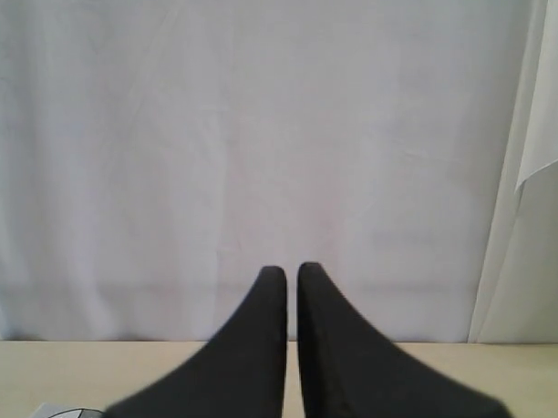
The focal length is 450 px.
Prompt: How far is the spot at (389,240) from where the picture was taken, in cm?
Response: 79.8

Prompt: Tell me how far into the scene the spot at (287,213) sits, measured from the camera. Answer in cm.
Response: 78.4

Prompt: From the camera's point of view, is the spot at (507,28) or the spot at (407,384) farther away?
Response: spot at (507,28)

Prompt: Say whether the spot at (336,355) sits closer to the lens than the spot at (158,115) does.
Response: yes

